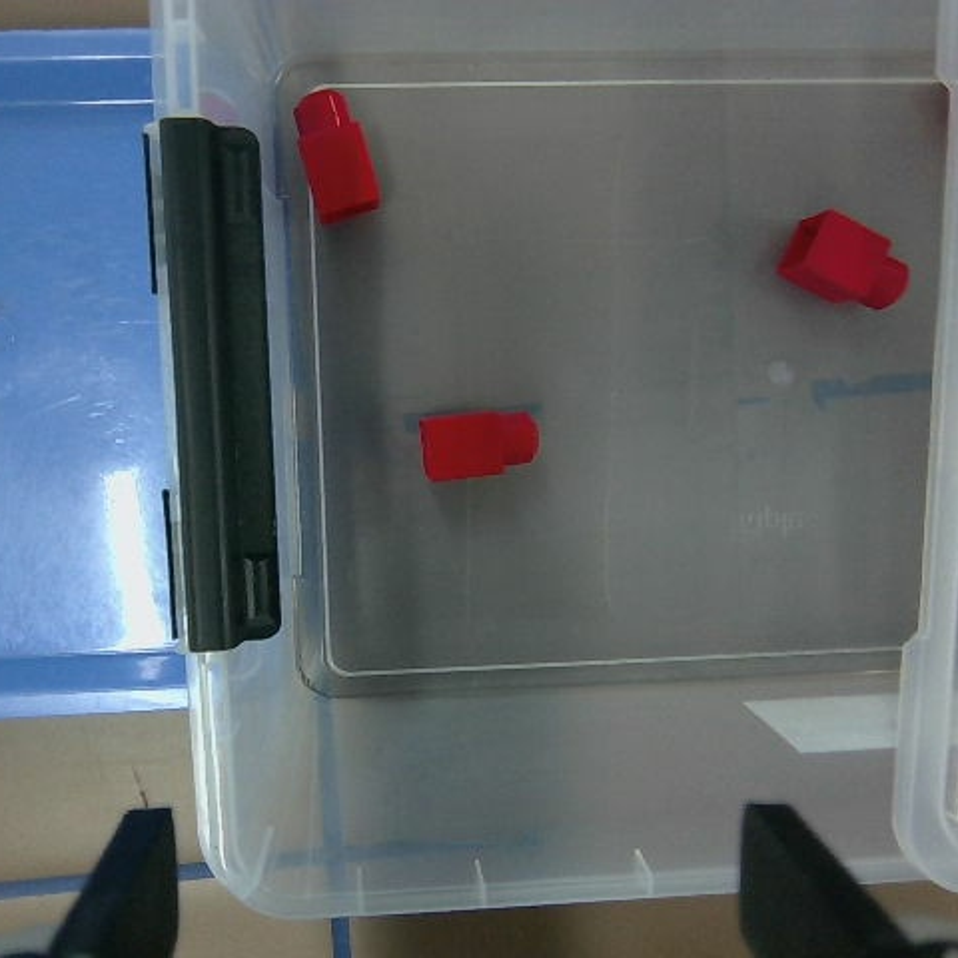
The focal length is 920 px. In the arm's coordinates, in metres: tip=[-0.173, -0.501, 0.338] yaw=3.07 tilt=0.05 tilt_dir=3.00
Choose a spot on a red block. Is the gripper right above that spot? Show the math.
Red block: at (340, 174)
Going straight down, the gripper lands at: (385, 522)
Offset right in the image ≈ -0.021 m
Offset up in the image ≈ 0.174 m
Image right, in the arm's axes = (cos(yaw), sin(yaw)) = (cos(3.07), sin(3.07)) = (-0.997, 0.072)
Image up, in the arm's axes = (-sin(yaw), cos(yaw)) = (-0.072, -0.997)
Move = offset right × image right + offset up × image up = -0.021 × (-0.997, 0.072) + 0.174 × (-0.072, -0.997) = (0.008, -0.175) m
New position = tip + move = (-0.173, -0.501) + (0.008, -0.175) = (-0.165, -0.676) m
Length of the move = √(0.008² + (-0.175)²) = 0.175 m
Lined up (within 0.02 m)? 0.175 ≥ 0.02, so no
